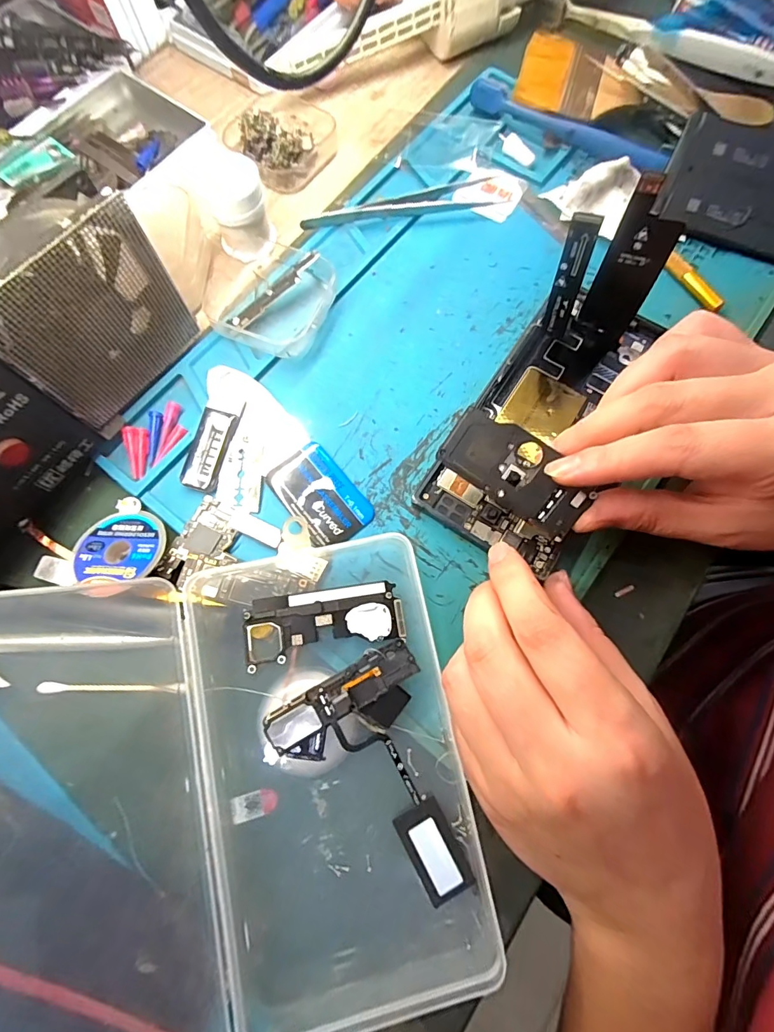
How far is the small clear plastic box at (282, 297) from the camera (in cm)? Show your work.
Edge pixels: (319, 253), (232, 340)
True size ≈ 7.1 cm
Apparent size = √((319 - 232)² + (340 - 253)²) = 123 px
Focal length ≈ 440 px
Distance = focal length × true size / apparent size = 440 × 7.1 / 123 = 25.4 cm
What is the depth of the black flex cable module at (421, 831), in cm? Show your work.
Edge pixels: (381, 739), (459, 893)
True size ≈ 7.2 cm
Apparent size = √((459 - 381)² + (893 - 739)²) = 173 px
Distance = focal length × true size / apparent size = 440 × 7.2 / 173 = 18.3 cm
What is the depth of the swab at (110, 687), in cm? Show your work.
Edge pixels: (36, 688), (184, 688)
True size ≈ 6.8 cm
Apparent size = 184 - 36 = 148 px
Distance = focal length × true size / apparent size = 440 × 6.8 / 148 = 20.2 cm
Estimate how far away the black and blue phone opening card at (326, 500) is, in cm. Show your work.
Edge pixels: (288, 458), (352, 537)
True size ≈ 5.3 cm
Apparent size = √((352 - 288)² + (537 - 458)²) = 102 px
Distance = focal length × true size / apparent size = 440 × 5.3 / 102 = 22.9 cm
